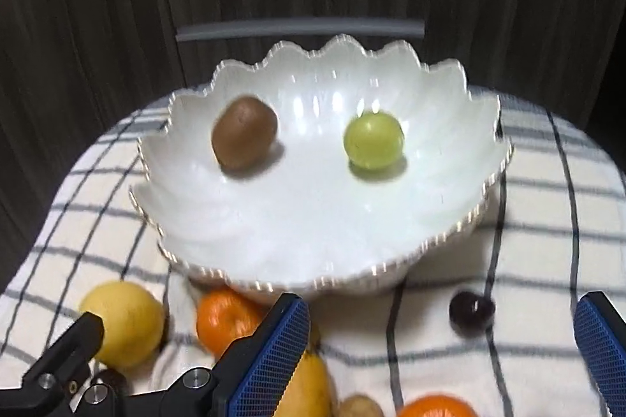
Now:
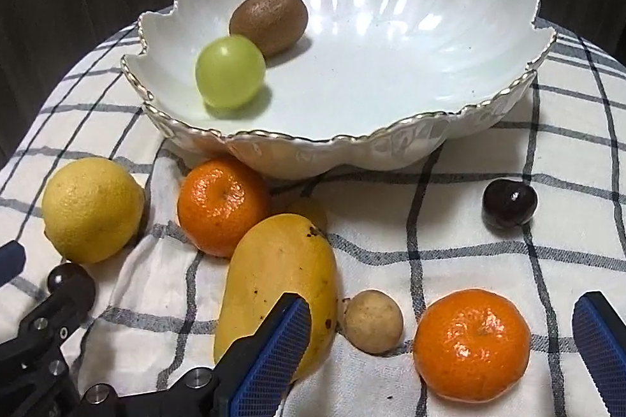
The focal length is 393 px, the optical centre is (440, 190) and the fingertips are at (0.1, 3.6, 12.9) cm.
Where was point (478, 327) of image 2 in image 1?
out of view
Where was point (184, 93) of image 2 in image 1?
[187, 214]
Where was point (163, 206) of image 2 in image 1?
[181, 318]
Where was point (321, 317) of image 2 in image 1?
out of view
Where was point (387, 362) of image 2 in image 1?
out of view
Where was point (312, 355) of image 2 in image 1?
out of view
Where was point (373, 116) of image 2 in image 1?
[354, 231]
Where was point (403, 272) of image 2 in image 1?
[383, 374]
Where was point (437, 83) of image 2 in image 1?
[410, 195]
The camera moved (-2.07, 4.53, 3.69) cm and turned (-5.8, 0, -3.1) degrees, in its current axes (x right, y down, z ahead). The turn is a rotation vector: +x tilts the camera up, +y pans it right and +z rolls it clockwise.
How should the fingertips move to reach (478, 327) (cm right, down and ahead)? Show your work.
Match in image 1: out of view, so can't triangulate
Estimated depth ≈ 13.8 cm
Right of the camera ≈ 1.4 cm
Down from the camera ≈ 5.0 cm
From the fingertips = (right, down, depth) − fingertips = (1.4, 5.0, 13.8) − (0.1, 3.6, 12.9) = (1.3, 1.4, 0.9) cm
If I closed now, would that point be between the fingertips? maybe
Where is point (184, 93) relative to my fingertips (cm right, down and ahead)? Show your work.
Match in image 1: (187, 214)
Lens distortion: too large to triangulate
Estimated depth ≈ 21.9 cm
Right of the camera ≈ -17.3 cm
Down from the camera ≈ -6.6 cm
From the fingertips = (right, down, depth) − fingertips = (-17.3, -6.6, 21.9) − (0.1, 3.6, 12.9) = (-17.4, -10.2, 9.0) cm
If I closed now, would that point be between the fingertips? no
